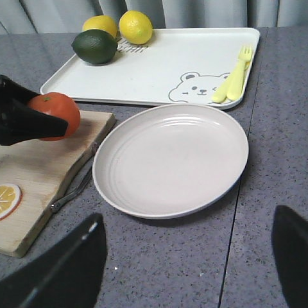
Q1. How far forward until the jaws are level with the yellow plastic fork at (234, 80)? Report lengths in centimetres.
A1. Around 42.4 cm

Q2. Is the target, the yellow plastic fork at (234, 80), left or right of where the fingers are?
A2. Right

